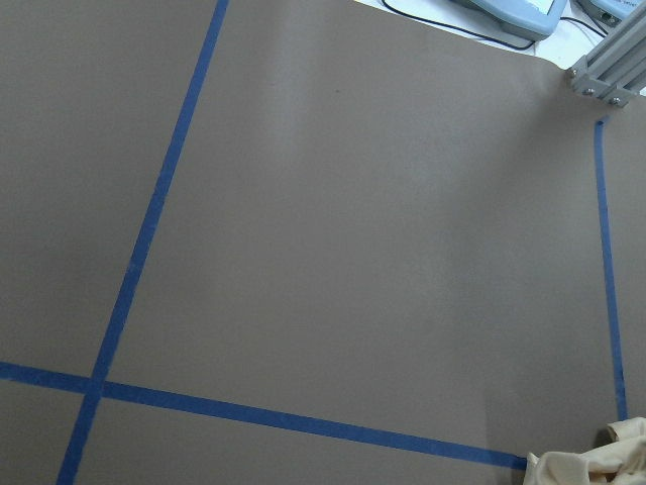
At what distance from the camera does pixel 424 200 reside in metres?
0.409

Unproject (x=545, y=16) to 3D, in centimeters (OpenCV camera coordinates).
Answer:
(30.8, -31.8, 65.0)

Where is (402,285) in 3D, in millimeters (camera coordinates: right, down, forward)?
(63, 32, 376)

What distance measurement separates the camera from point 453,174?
16.77 inches

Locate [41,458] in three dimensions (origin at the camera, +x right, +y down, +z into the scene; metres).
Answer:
(-0.169, 0.128, 0.281)

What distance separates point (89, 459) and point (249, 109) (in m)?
0.282

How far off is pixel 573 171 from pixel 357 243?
24.5 cm

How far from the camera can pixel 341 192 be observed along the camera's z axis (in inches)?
15.43

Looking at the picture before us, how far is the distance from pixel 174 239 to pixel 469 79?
32.9cm

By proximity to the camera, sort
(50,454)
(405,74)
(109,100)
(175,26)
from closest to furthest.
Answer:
(50,454) → (109,100) → (175,26) → (405,74)

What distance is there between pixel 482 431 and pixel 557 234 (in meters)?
0.195

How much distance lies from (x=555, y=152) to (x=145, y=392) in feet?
1.394

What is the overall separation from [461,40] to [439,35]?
25 mm

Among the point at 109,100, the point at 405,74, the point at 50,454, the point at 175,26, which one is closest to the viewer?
the point at 50,454

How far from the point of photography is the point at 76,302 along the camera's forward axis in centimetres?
31.5

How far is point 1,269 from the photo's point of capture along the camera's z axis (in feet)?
1.019

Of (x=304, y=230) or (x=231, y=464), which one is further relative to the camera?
(x=304, y=230)

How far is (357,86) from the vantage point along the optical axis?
434mm

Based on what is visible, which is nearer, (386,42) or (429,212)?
(429,212)

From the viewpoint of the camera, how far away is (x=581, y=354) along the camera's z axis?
39.2 centimetres

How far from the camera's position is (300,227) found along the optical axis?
0.372 metres

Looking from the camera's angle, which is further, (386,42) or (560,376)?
(386,42)

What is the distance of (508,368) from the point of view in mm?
373
